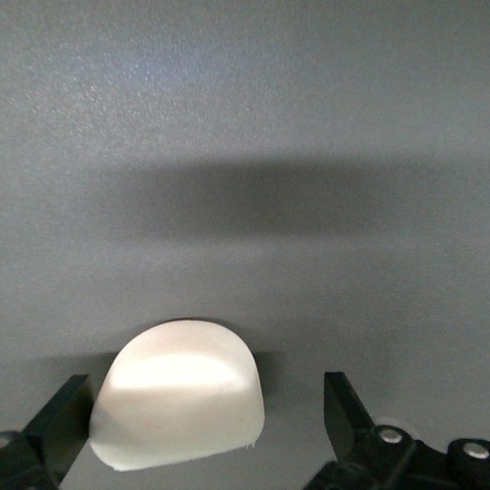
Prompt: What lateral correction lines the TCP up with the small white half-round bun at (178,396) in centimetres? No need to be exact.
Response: 1 to the left

